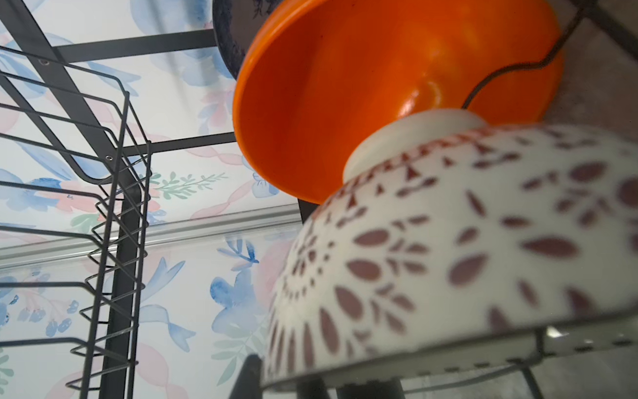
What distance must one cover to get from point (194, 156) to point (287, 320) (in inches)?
18.26

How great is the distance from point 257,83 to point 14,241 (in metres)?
0.71

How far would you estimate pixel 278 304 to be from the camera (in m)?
0.08

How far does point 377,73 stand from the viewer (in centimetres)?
13.8

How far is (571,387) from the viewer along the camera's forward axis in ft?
0.48

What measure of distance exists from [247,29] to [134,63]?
0.815ft

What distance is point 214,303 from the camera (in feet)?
1.96

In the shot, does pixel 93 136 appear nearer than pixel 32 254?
Yes

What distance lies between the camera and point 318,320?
0.07 m

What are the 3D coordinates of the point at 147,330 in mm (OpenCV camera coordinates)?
(-308, 219, 561)

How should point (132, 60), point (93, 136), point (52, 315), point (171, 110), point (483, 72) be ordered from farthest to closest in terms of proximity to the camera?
1. point (52, 315)
2. point (171, 110)
3. point (132, 60)
4. point (93, 136)
5. point (483, 72)

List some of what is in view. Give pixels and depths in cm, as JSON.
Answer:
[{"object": "orange bowl", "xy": [367, 62], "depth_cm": 13.3}]

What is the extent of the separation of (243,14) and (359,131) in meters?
0.08

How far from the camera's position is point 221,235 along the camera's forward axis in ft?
2.16

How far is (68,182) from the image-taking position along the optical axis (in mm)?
470

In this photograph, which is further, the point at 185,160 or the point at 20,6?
the point at 185,160

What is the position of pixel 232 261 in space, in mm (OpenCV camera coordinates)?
(-177, 116, 640)

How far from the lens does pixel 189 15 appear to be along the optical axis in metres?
0.31
